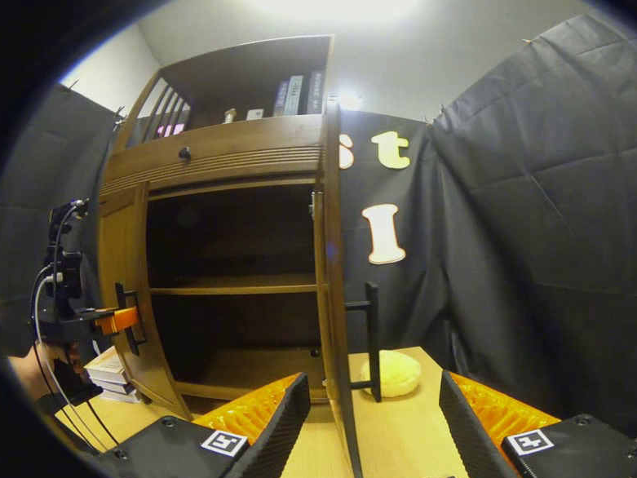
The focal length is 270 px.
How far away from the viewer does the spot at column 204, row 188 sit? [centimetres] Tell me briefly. The distance between the lens and the spot at column 204, row 188 is 49.7 centimetres.
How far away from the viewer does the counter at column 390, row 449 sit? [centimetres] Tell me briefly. The distance between the lens and the counter at column 390, row 449 is 36.1 centimetres.
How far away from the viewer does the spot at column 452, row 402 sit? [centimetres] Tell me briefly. The distance between the lens and the spot at column 452, row 402 is 9.2 centimetres.
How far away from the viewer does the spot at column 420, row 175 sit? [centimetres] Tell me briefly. The distance between the lens and the spot at column 420, row 175 is 136.9 centimetres.
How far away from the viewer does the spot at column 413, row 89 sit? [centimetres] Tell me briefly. The distance between the lens and the spot at column 413, row 89 is 145.9 centimetres.
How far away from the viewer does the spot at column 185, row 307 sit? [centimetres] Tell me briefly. The distance between the lens and the spot at column 185, row 307 is 84.1 centimetres.
